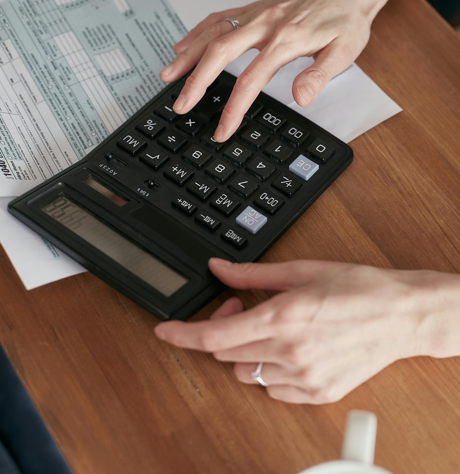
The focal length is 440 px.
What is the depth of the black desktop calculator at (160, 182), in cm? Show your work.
Endpoints: (266, 93), (90, 271)
True size ≈ 27.7 cm
Size in pixels = √((266 − 90)² + (271 − 93)²) = 250 px
Depth = focal length × true size / size in pixels = 440 × 27.7 / 250 = 48.8 cm
